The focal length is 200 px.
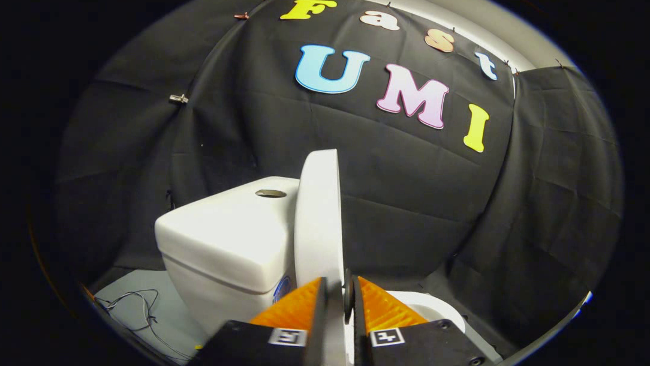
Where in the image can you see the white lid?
[318, 219]

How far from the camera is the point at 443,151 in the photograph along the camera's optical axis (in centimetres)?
82.2

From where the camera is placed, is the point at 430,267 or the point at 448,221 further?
the point at 430,267

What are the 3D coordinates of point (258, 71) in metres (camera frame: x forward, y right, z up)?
(0.742, -0.325, 0.606)

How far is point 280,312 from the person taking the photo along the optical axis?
8.6 centimetres

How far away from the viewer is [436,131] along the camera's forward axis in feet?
2.649

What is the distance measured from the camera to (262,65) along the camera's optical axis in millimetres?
738

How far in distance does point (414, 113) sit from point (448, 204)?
55.9cm

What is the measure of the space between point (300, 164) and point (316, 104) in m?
0.305

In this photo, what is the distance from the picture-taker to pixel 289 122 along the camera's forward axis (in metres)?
0.780

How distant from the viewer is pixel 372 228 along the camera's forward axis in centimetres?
88.2

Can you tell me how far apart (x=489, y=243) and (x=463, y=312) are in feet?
1.717

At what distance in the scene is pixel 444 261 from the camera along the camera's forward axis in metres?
1.008

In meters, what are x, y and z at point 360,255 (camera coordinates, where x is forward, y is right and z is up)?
(0.930, 0.176, -0.427)

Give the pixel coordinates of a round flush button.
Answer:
(270, 193)

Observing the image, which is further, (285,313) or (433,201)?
(433,201)

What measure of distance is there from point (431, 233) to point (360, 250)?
0.405 meters

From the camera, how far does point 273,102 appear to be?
2.506ft

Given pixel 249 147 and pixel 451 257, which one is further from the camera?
pixel 451 257
